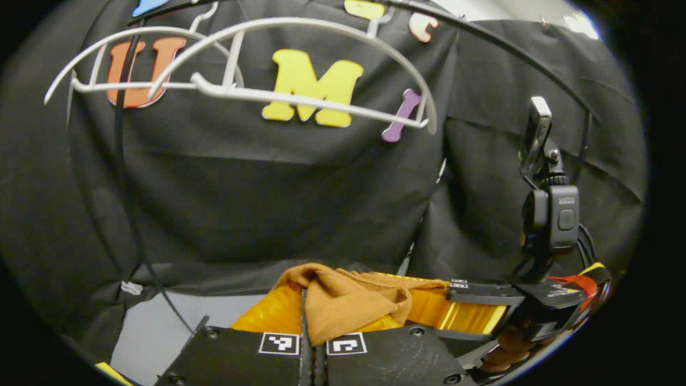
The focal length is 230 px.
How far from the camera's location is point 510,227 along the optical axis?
2.078 feet

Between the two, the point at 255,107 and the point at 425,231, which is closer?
the point at 255,107

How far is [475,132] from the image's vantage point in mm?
772

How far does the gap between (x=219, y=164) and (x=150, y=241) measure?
1.823 feet

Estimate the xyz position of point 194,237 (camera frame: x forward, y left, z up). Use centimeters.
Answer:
(75.0, 59.2, -21.6)

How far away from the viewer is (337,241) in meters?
1.043

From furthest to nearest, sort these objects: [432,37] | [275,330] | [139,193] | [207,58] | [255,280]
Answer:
[255,280] → [432,37] → [139,193] → [207,58] → [275,330]

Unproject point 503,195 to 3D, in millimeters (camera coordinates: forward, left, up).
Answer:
(668, -592, -23)

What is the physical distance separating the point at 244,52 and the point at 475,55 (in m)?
0.937

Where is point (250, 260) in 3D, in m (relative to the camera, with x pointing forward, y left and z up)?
(0.914, 0.411, -0.356)

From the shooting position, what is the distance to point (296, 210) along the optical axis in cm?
85.8

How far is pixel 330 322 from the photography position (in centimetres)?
7.7

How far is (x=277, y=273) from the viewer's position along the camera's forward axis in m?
1.016

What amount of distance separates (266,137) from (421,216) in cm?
82.6

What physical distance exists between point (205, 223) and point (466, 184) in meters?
1.059

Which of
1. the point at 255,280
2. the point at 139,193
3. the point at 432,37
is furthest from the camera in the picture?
the point at 255,280

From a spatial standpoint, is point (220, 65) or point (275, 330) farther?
point (220, 65)

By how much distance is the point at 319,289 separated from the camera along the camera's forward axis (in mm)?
109

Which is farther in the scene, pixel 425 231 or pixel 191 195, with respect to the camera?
pixel 425 231

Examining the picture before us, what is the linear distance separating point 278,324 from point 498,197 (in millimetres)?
865

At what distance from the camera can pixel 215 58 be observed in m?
0.490

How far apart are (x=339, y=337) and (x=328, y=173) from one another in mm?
781

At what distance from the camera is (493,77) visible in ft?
2.058
